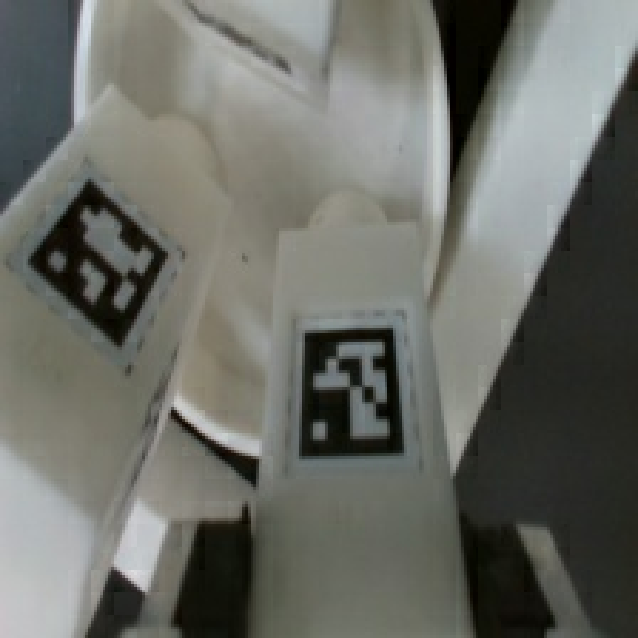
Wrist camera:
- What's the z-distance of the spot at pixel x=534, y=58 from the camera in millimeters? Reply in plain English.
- Maybe 112 mm.
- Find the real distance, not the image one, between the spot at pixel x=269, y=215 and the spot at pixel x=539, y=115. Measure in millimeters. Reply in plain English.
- That's roughly 70 mm.
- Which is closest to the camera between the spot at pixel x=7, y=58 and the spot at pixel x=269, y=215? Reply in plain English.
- The spot at pixel x=269, y=215.
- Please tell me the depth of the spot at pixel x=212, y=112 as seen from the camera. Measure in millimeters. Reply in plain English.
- I'd say 118 mm.
